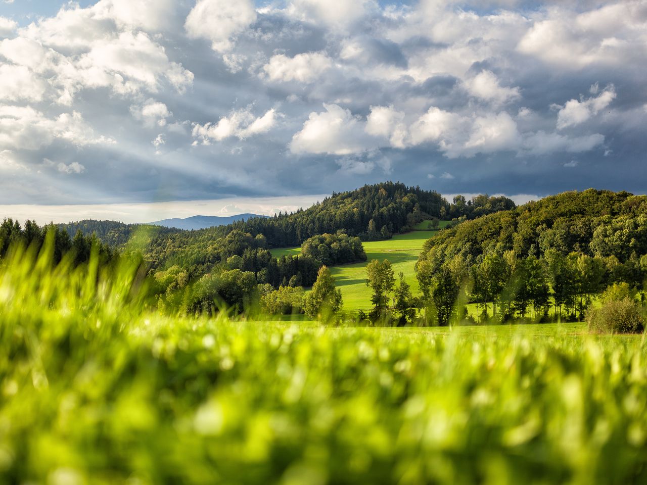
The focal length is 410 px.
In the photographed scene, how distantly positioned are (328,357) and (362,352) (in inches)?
15.5

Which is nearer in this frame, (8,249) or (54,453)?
(54,453)

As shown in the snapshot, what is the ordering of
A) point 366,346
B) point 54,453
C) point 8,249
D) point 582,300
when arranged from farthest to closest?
point 582,300, point 8,249, point 366,346, point 54,453

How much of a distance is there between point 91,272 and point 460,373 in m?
3.00

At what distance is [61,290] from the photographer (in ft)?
11.0

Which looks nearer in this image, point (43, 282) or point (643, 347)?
point (43, 282)

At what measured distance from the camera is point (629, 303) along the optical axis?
44.8m

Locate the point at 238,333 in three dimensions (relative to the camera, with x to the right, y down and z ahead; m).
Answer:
(-0.60, 0.64, 2.90)

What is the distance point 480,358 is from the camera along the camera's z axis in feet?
7.41

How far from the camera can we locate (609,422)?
138 cm

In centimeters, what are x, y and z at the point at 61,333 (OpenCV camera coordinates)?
(-134, 46, 211)

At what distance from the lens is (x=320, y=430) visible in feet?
3.66

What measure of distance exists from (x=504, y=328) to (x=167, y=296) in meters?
4.48

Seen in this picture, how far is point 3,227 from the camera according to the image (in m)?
35.2

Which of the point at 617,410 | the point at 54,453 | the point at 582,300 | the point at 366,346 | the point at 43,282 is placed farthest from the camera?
the point at 582,300

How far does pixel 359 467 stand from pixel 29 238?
41.4 metres

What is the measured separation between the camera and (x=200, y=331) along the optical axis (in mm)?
2977

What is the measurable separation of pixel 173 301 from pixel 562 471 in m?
5.06

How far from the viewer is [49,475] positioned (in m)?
0.98

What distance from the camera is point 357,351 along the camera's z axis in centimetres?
238

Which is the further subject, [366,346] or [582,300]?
[582,300]

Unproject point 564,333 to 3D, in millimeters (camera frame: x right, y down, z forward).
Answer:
(3039, 1149, 5219)

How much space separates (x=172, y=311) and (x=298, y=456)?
452 centimetres
